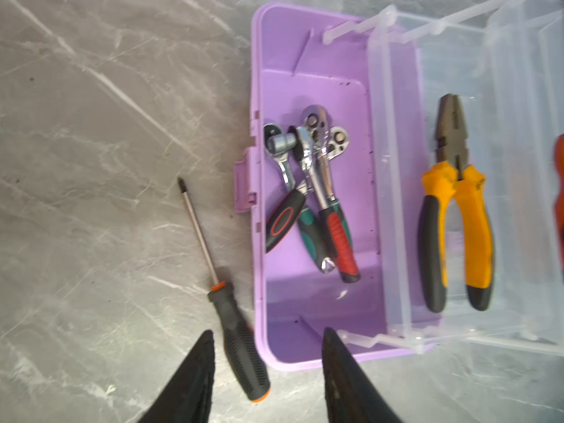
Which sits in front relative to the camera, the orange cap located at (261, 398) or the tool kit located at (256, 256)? tool kit
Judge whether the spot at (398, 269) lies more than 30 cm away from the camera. nope
